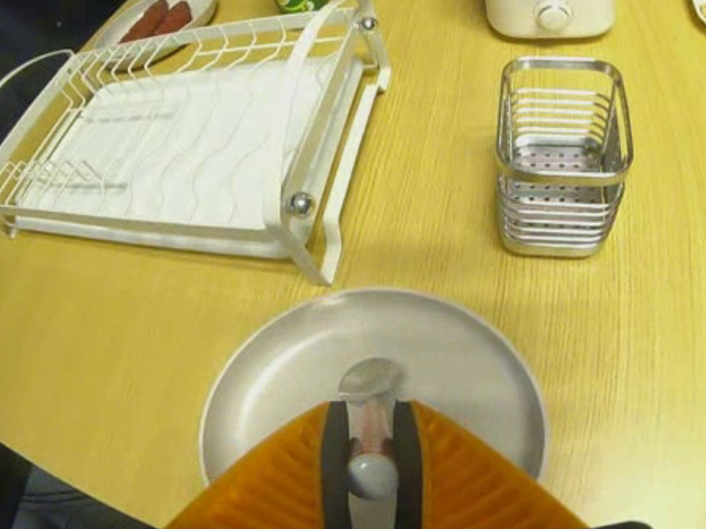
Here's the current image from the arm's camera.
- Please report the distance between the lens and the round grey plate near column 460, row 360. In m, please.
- 0.283 m
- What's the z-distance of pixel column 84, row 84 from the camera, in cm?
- 57.7 cm
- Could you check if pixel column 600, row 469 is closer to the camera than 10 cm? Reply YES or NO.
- NO
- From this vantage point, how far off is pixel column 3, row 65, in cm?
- 82.6 cm
